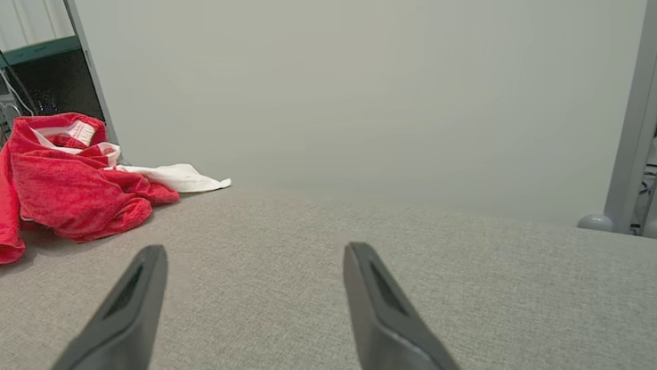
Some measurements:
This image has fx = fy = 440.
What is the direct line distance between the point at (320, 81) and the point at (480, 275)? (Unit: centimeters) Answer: approx. 44.1 cm
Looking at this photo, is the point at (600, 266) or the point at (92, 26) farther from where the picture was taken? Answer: the point at (92, 26)
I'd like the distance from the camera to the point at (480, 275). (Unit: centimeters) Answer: approx. 31.7 cm
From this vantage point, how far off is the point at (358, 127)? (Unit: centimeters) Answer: approx. 68.7 cm
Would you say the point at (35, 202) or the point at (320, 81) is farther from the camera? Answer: the point at (320, 81)
